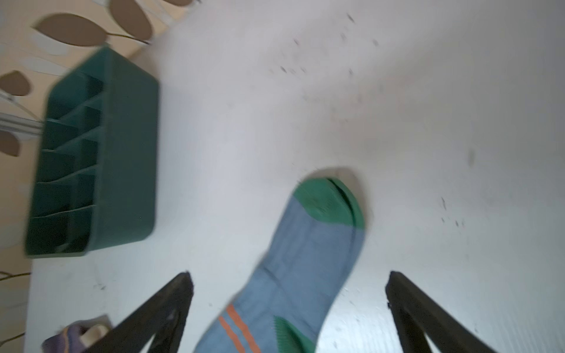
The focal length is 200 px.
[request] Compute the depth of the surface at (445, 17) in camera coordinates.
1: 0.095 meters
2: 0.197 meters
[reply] 2
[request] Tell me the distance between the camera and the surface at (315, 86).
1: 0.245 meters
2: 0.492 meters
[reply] 1
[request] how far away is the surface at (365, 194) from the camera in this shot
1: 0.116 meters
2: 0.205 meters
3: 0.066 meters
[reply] 2
